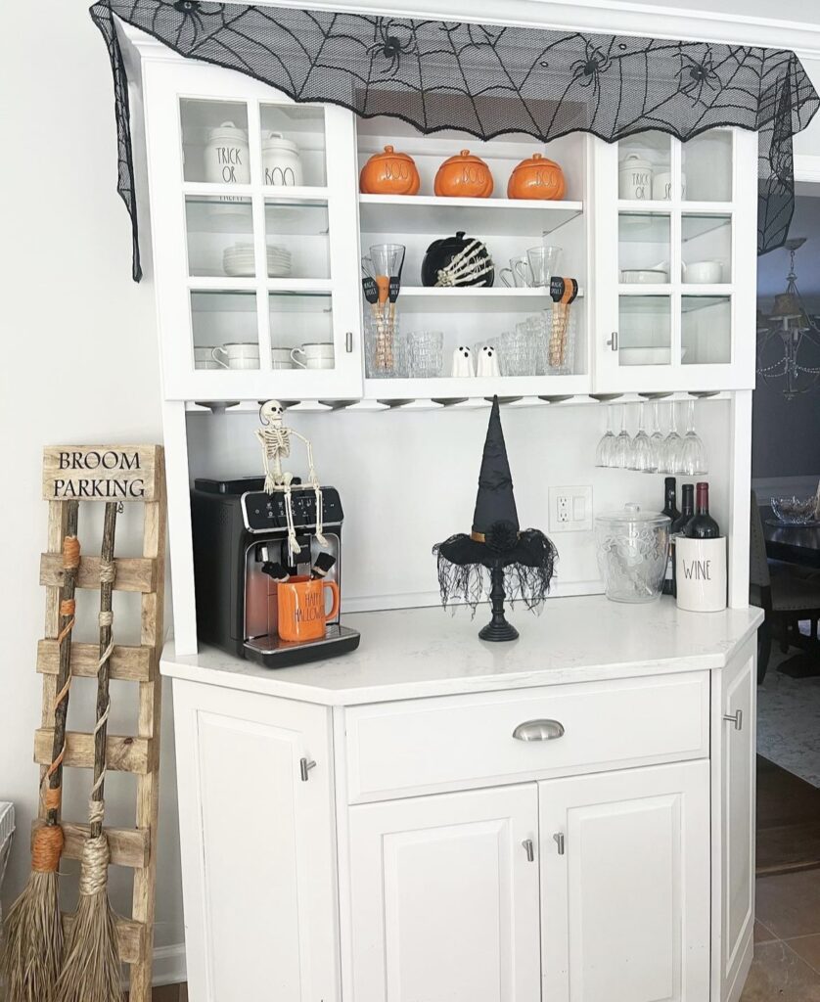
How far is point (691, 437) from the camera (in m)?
2.14
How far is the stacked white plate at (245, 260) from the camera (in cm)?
189.6
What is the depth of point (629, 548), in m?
2.32
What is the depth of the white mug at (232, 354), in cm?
189.9
